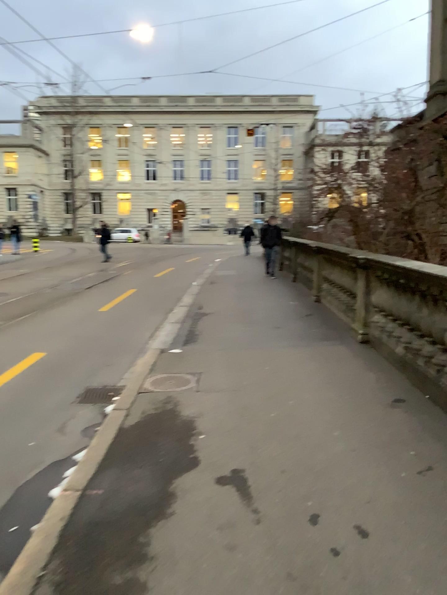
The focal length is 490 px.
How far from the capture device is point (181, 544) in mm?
2334

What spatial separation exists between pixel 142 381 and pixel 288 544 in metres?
2.72

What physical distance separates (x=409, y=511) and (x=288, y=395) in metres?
1.79

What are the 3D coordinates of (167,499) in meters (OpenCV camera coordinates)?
(-0.30, 1.15, 2.71)

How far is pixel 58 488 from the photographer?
2.95 m

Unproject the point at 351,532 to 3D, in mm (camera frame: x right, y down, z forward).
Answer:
(622, 1165, 2375)

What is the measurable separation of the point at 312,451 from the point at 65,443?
1.78 meters

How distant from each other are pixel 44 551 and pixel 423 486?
6.63 feet

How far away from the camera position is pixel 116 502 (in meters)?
2.70

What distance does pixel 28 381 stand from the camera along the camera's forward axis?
492cm

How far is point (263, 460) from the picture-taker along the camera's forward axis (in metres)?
3.13

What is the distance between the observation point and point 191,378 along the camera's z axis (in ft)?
15.6

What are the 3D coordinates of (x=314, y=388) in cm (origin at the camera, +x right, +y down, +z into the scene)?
(82, 87, 441)

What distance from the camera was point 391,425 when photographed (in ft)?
11.7

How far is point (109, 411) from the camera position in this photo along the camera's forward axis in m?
4.08

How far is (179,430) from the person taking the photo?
3615 mm
